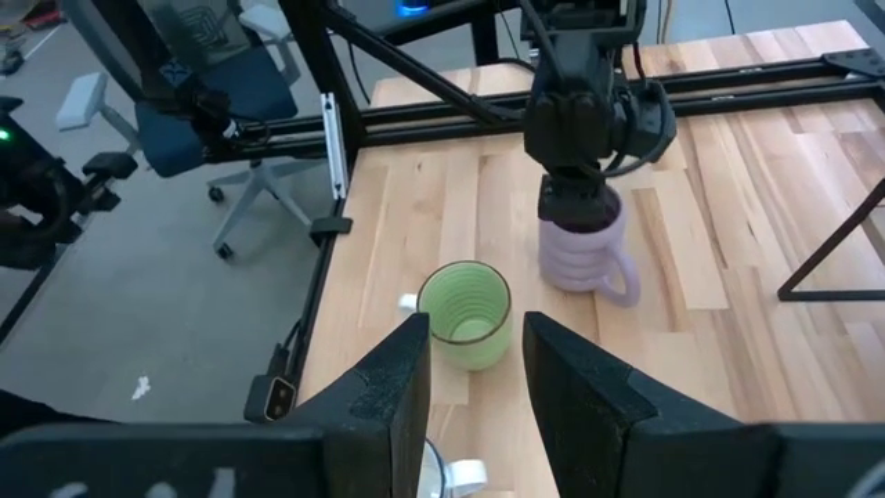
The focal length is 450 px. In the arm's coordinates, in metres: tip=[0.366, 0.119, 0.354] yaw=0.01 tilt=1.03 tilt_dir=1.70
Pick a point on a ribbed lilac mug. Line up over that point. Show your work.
Ribbed lilac mug: at (584, 255)
Going straight down, the gripper lands: below the image
Offset right in the image ≈ 0.081 m
Offset up in the image ≈ 0.223 m
Image right, in the arm's axes = (cos(yaw), sin(yaw)) = (cos(0.01), sin(0.01)) = (1.000, 0.010)
Image up, in the arm's axes = (-sin(yaw), cos(yaw)) = (-0.010, 1.000)
Move = offset right · image right + offset up · image up = 0.081 · (1.000, 0.010) + 0.223 · (-0.010, 1.000) = (0.079, 0.224) m
New position = tip + move = (0.366, 0.119) + (0.079, 0.224) = (0.445, 0.343) m
Length of the move = √(0.079² + 0.224²) = 0.238 m
Lined up already (within 0.02 m)? 0.238 ≥ 0.02, so no
